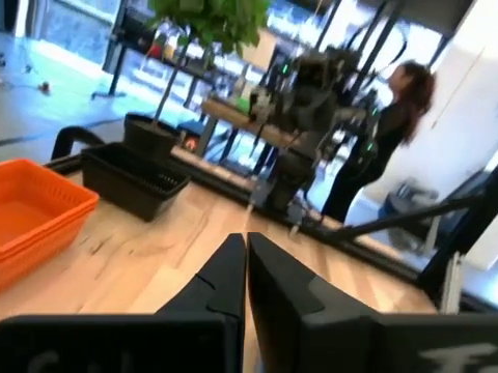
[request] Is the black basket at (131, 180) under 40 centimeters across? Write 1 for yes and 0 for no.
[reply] 1
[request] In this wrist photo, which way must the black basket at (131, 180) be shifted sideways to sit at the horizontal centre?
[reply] Right
